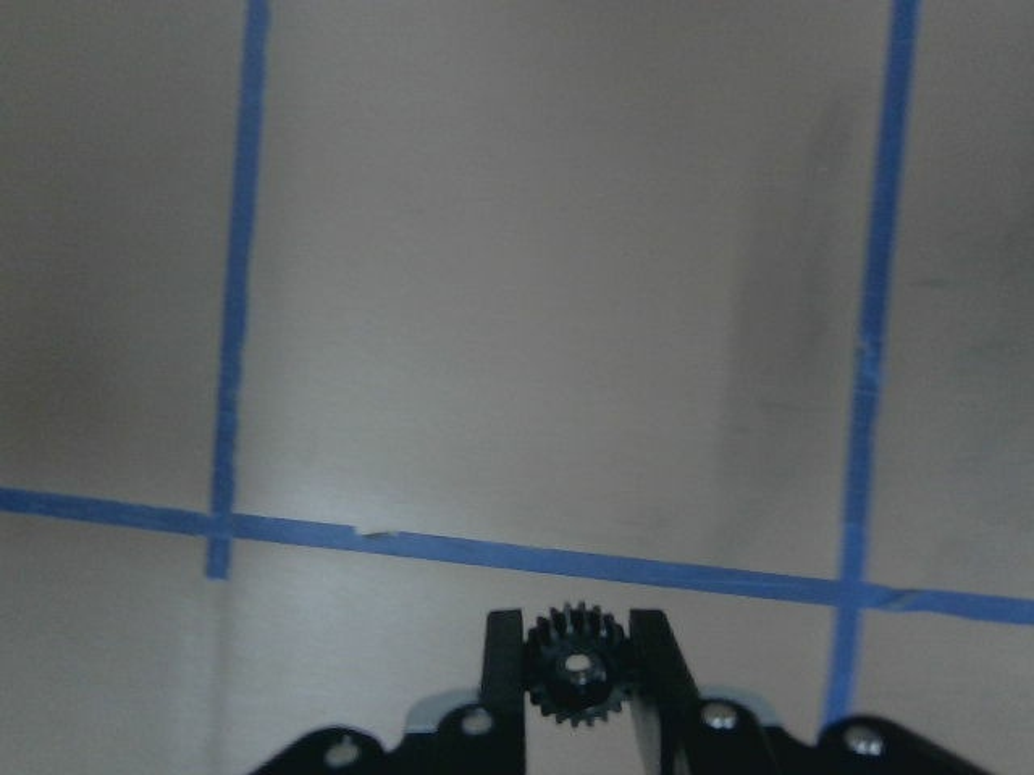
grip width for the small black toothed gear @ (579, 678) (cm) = 1.9
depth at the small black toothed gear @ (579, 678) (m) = 0.134
